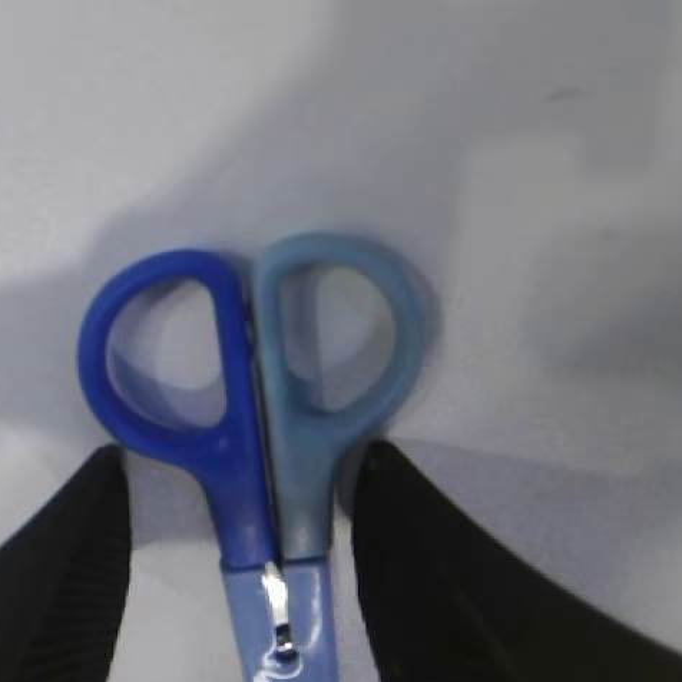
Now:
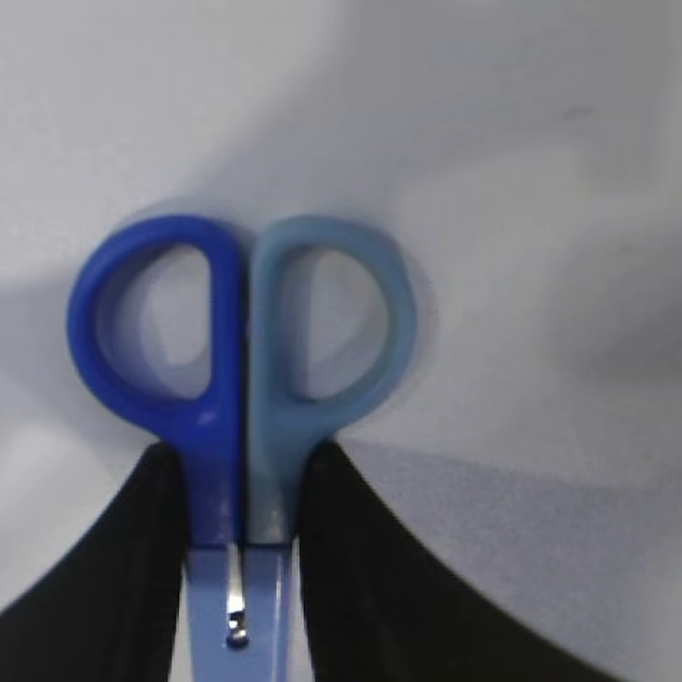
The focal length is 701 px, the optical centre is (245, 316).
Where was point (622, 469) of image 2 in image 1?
[623, 457]
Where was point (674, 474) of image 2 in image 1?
[675, 463]
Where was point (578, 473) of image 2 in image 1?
[577, 461]
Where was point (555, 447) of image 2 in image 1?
[555, 434]
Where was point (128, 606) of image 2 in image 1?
on the gripper
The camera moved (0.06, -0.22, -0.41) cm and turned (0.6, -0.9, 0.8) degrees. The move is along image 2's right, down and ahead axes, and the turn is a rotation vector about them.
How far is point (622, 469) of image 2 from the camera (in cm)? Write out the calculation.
Match in image 1: (623, 457)
Lens distortion: small
Without the rotation = (623, 457) rotated by (-0.6, 0.9, -0.8) degrees = (640, 460)
Disparity in x = 640 - 622 = 18 px
Pixels from centre = 640 - 245 = 395 px
Depth = (focal length * move right - pixels from centre * move ahead) / disparity = (701 * 0.06 - 395 * (-0.41)) / 18 = (42.06 - (-161.95)) / 18 = 204.01 / 18 = 11.3 cm
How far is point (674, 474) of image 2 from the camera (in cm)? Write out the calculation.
Match in image 1: (675, 463)
Lens distortion: small
Without the rotation = (675, 463) rotated by (-0.6, 0.9, -0.8) degrees = (693, 466)
Disparity in x = 693 - 674 = 19 px
Pixels from centre = 693 - 245 = 448 px
Depth = (focal length * move right - pixels from centre * move ahead) / disparity = (701 * 0.06 - 448 * (-0.41)) / 19 = (42.06 - (-183.68)) / 19 = 225.74 / 19 = 11.9 cm
